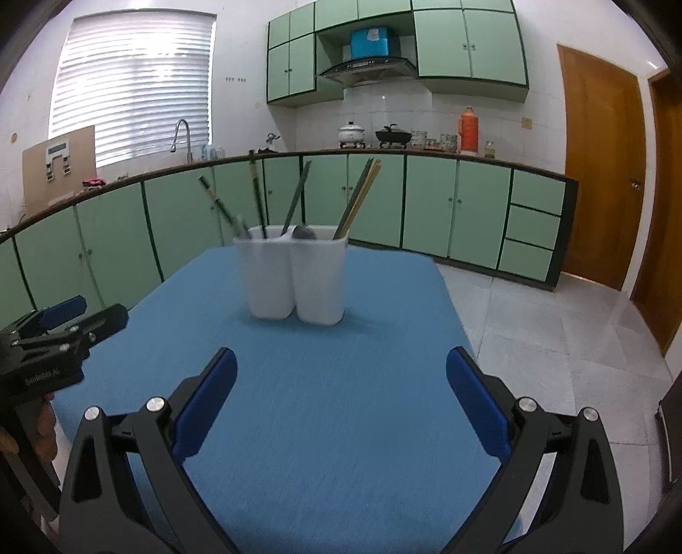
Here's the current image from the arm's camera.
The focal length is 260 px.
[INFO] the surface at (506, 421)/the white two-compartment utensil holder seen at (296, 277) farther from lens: white two-compartment utensil holder seen at (296, 277)
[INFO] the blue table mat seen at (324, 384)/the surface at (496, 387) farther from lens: blue table mat seen at (324, 384)
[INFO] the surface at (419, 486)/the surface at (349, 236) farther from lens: surface at (349, 236)
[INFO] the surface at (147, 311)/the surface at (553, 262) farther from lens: surface at (553, 262)
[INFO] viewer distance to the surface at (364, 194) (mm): 300
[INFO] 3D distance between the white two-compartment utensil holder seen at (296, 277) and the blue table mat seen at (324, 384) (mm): 141
